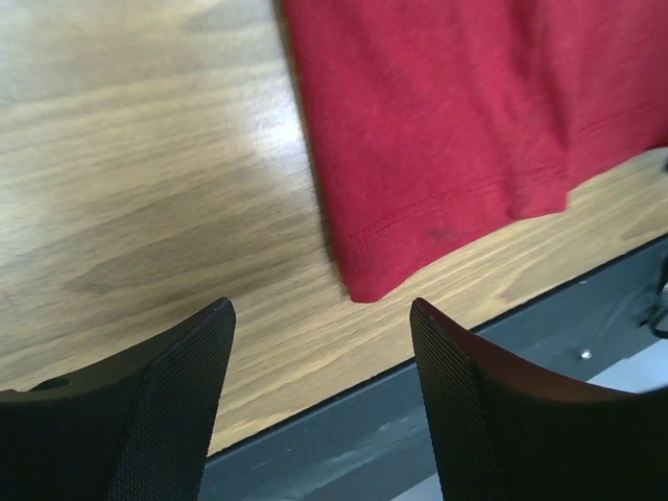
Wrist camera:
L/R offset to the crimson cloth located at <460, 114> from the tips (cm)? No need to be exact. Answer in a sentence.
The lateral offset of the crimson cloth located at <460, 114> from the gripper fingertips is 6 centimetres right.

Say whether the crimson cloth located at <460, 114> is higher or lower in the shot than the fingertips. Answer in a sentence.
In the shot, the crimson cloth located at <460, 114> appears higher than the fingertips.

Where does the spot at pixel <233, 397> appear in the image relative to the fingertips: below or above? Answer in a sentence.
The spot at pixel <233, 397> appears below the fingertips in the image.

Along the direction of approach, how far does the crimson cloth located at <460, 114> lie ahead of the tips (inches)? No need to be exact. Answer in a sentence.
Ignoring sideways offset, the crimson cloth located at <460, 114> is ahead of the fingertips along the approach axis by 3 inches.

